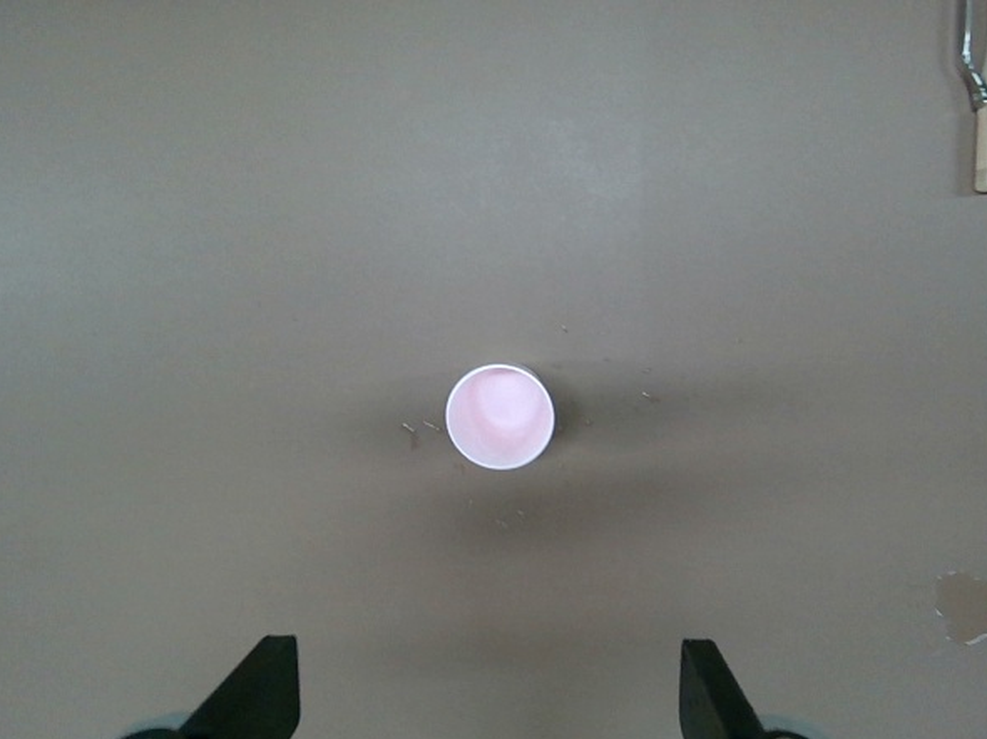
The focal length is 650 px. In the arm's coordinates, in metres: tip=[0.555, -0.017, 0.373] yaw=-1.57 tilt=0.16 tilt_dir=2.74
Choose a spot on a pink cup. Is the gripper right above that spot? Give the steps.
Pink cup: pixel (501, 410)
Going straight down, the gripper lands at: (546, 392)
Error right in the image ≈ -0.038 m
Error up in the image ≈ -0.023 m
Image right, in the arm's axes = (cos(yaw), sin(yaw)) = (cos(-1.57), sin(-1.57)) = (0.001, -1.000)
Image up, in the arm's axes = (-sin(yaw), cos(yaw)) = (1.000, 0.001)
Move = error right · image right + error up · image up = -0.038 · (0.001, -1.000) + (-0.023) · (1.000, 0.001) = (-0.023, 0.038) m
New position = tip + move = (0.555, -0.017) + (-0.023, 0.038) = (0.532, 0.021) m
Distance to move = √((-0.023)² + 0.038²) = 0.044 m
Lined up (within 0.02 m)? 0.044 ≥ 0.02, so no
